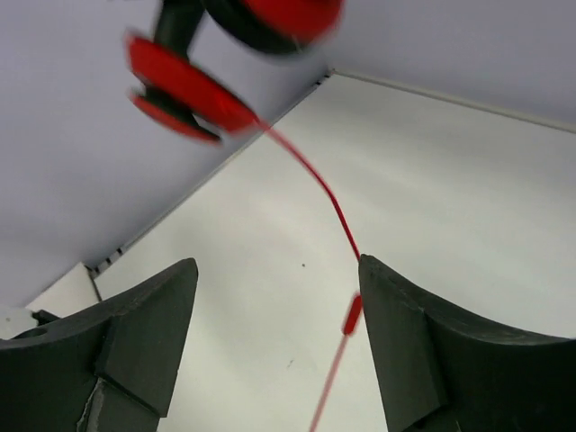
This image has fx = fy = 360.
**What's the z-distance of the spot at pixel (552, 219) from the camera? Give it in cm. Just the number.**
43.6

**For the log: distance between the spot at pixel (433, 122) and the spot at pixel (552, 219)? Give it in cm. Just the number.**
26.0

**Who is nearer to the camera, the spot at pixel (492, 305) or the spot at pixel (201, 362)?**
spot at pixel (492, 305)

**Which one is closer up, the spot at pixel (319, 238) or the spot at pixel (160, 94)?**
spot at pixel (160, 94)

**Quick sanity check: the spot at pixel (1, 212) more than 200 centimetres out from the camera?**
no

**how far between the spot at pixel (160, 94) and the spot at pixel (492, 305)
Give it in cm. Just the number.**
40.3

